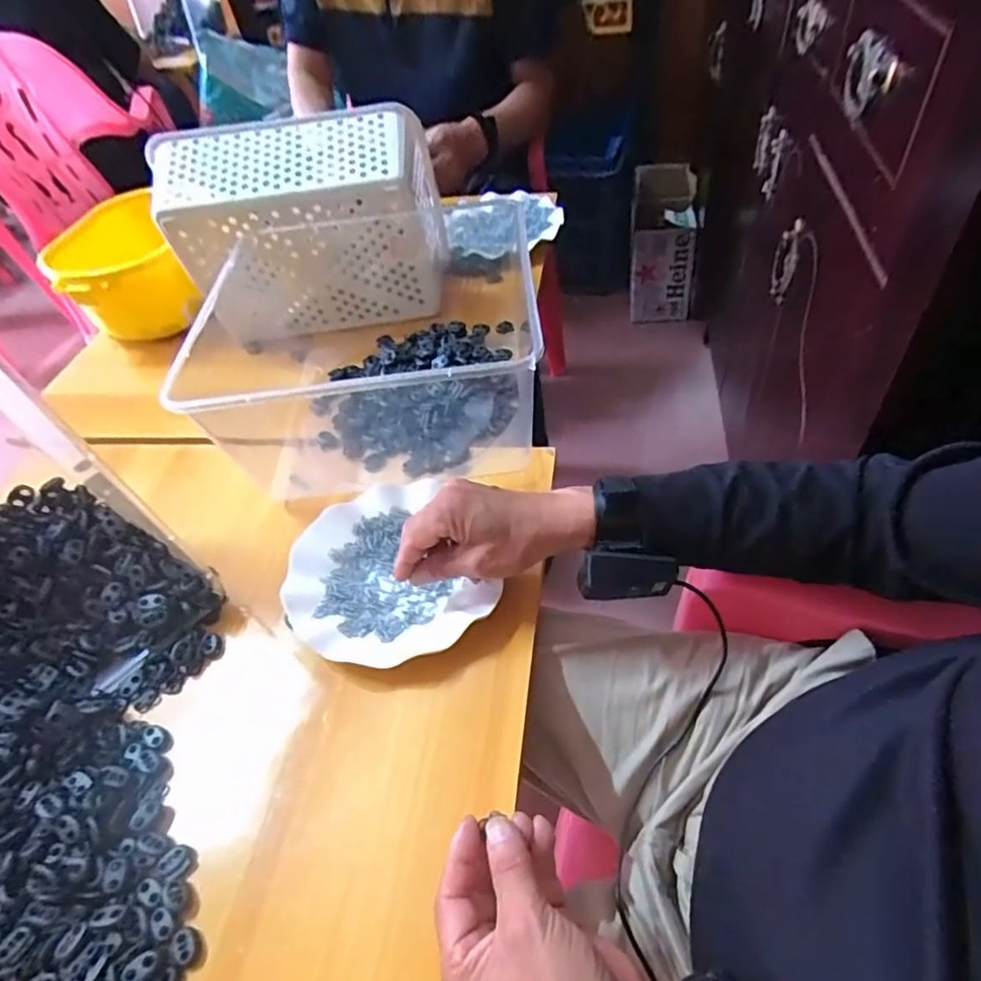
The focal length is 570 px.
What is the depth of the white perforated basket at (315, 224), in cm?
67.7
